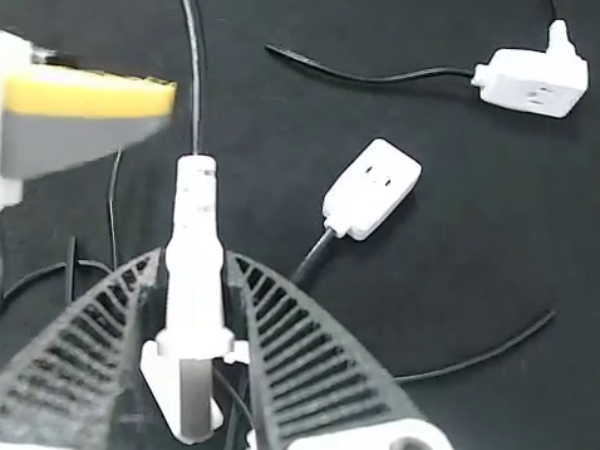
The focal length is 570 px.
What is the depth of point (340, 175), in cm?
32.0
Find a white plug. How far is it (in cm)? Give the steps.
Pixel: (522, 81)
Edges: (516, 49), (553, 116)
Span in pixels = √((553 − 516)² + (116 − 49)²) = 77 px
Actual span ≈ 4.4 cm
Distance from the camera = focal length × actual span ÷ span in pixels = 570 × 4.4 ÷ 77 = 32.6 cm
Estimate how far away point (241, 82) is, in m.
0.357
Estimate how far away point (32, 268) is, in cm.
30.7
